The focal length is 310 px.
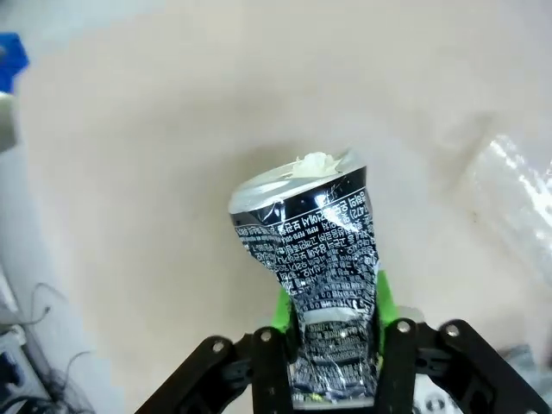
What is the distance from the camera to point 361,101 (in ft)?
0.61

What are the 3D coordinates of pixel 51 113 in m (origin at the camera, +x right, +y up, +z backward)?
(-0.171, 0.074, -0.185)

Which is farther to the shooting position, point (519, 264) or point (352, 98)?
point (519, 264)

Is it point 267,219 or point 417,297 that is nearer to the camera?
point 267,219

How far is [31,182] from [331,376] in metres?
0.25

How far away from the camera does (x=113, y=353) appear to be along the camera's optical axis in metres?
0.23

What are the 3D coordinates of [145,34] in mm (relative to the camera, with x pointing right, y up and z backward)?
(-89, 120, -176)

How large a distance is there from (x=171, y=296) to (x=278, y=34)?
0.20m

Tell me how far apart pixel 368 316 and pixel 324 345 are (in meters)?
0.02

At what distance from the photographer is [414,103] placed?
0.614 feet

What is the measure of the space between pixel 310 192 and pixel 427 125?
13.9 centimetres

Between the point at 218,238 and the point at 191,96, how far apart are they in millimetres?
95

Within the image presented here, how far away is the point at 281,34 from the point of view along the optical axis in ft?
0.58

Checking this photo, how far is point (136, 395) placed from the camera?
234mm

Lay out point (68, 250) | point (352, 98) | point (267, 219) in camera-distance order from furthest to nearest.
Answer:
point (68, 250)
point (352, 98)
point (267, 219)

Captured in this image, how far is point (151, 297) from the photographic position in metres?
0.21

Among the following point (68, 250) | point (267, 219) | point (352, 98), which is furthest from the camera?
point (68, 250)

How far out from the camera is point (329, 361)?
0.385 feet

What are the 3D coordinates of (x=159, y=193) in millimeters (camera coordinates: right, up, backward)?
(-78, 12, -199)

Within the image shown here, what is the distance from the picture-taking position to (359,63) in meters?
0.18

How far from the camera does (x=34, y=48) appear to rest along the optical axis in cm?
17.3

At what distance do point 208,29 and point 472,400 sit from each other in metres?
0.23
